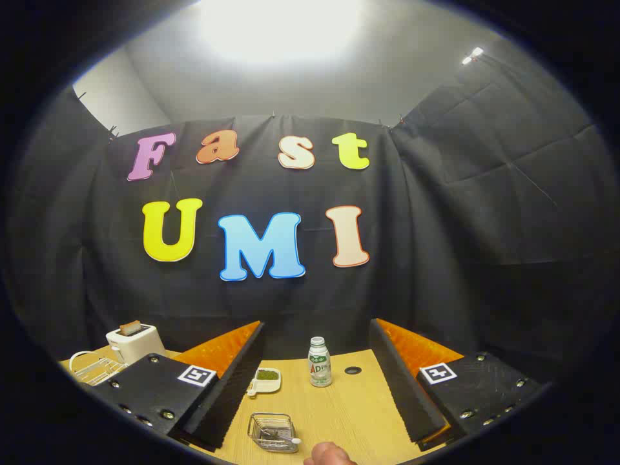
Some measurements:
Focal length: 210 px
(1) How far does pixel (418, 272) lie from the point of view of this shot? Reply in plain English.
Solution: 82.3 cm.
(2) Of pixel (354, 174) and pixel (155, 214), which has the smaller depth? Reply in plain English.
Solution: Pixel (155, 214) is closest.
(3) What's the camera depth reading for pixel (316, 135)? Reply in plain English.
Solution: Depth: 97.6 cm.
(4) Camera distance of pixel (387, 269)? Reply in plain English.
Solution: Roughly 87.7 cm from the viewpoint.
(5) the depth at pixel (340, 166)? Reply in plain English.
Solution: Its depth is about 95.7 cm.
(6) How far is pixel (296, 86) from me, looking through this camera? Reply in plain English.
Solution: Approximately 114.3 cm.
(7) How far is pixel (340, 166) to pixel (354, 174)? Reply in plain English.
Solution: About 7.8 cm, straight-line.
